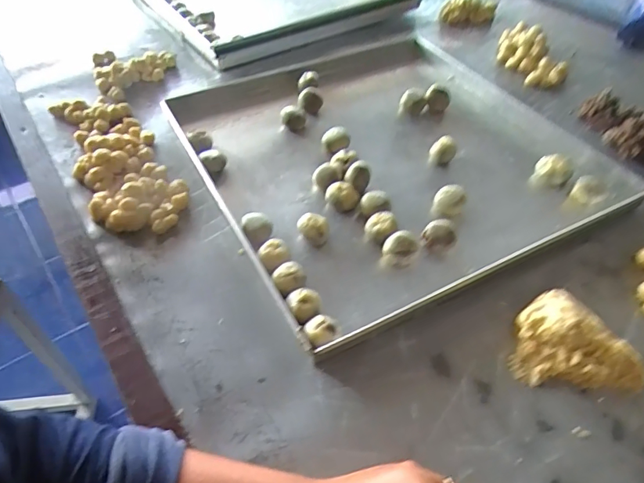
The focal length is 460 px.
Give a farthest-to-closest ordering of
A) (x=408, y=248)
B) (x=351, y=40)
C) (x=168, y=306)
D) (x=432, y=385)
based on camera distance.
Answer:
(x=351, y=40) > (x=408, y=248) > (x=168, y=306) > (x=432, y=385)

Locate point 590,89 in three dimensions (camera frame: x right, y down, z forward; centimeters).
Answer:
(47.8, -27.1, 85.1)

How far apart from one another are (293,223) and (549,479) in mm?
376

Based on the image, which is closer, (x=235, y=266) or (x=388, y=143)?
(x=235, y=266)

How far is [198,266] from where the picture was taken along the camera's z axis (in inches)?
21.04

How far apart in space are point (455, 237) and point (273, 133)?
0.335 meters

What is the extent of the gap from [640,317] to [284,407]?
399 millimetres

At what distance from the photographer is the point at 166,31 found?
3.306 feet

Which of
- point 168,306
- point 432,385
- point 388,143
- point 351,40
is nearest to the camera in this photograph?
point 432,385

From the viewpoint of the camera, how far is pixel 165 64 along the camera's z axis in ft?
2.817

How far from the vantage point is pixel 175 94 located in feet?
2.556

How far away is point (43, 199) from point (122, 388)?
327mm

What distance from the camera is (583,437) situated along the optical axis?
0.432 m

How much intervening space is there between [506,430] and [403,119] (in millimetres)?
492

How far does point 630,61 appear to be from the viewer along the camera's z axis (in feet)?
3.061

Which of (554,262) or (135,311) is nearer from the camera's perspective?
(135,311)

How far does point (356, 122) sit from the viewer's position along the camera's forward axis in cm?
76.9

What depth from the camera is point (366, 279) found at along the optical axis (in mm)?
552

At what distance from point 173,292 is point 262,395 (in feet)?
0.523

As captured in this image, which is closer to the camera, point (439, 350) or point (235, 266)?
point (439, 350)

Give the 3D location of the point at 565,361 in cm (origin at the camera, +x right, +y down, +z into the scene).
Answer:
(23.8, 11.8, 46.6)

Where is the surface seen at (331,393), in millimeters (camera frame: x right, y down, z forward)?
(9, 145, 439)

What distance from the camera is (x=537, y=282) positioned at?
0.553 meters
